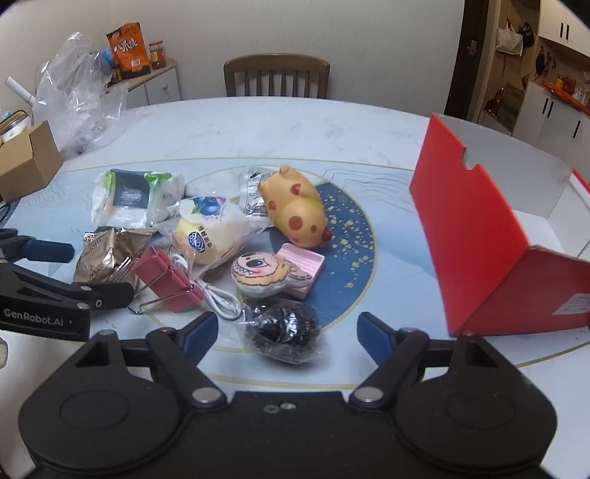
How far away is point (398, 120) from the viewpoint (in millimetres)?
501

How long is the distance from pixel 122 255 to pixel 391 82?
1277 millimetres

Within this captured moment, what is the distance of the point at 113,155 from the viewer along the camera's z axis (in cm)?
40.0

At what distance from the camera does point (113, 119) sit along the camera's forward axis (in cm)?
50.5

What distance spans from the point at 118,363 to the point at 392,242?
25.5 cm

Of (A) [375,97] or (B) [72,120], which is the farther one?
(A) [375,97]

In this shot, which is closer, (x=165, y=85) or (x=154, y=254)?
(x=154, y=254)

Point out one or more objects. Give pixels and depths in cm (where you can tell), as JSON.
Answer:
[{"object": "red box", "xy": [479, 236], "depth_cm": 16.5}, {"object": "spotted toy", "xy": [295, 212], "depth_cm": 22.6}, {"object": "pink holder", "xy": [306, 264]}, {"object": "table", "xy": [258, 122], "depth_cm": 45.8}, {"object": "monster toy", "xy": [264, 275], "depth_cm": 18.0}, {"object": "binder clip", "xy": [166, 280], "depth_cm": 18.6}]

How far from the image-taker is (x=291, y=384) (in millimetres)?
171

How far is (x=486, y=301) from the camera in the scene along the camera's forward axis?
0.150m

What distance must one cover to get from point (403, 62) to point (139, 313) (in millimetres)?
1317

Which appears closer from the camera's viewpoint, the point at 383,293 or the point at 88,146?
the point at 383,293

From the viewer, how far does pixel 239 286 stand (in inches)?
7.03

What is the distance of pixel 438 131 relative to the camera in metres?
0.234

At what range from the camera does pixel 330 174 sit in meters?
0.341

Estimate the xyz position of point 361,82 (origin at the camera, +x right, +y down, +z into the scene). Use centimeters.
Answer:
(32.4, -76.2, 103.6)

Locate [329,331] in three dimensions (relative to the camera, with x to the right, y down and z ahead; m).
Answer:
(0.030, 0.060, 0.199)

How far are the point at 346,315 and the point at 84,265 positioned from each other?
227 mm
